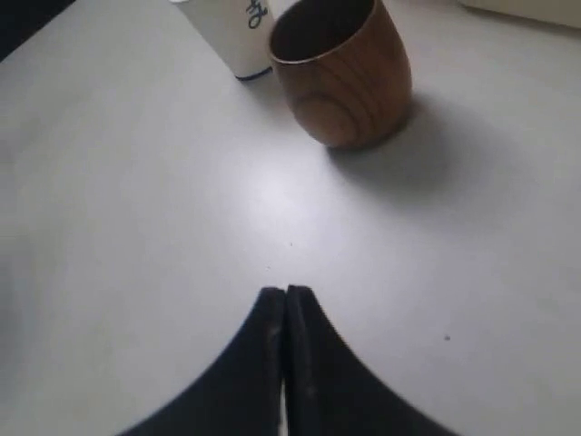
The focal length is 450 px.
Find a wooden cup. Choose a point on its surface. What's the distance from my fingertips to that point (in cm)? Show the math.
Where the fingertips would meet: at (287, 317), depth ≈ 12.0 cm
Wooden cup: at (339, 72), depth ≈ 22.8 cm
Forward = object depth − fingertip depth = 22.8 − 12.0 = 10.8 cm
Right of the fingertips ≈ 2.6 cm
Down from the fingertips ≈ -9.6 cm
Total distance = √(forward² + right² + down²) = √(10.8² + 2.6² + (-9.6)²) = 14.7 cm
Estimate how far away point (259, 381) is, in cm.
7.4
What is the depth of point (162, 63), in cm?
48.5
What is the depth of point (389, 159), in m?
0.270
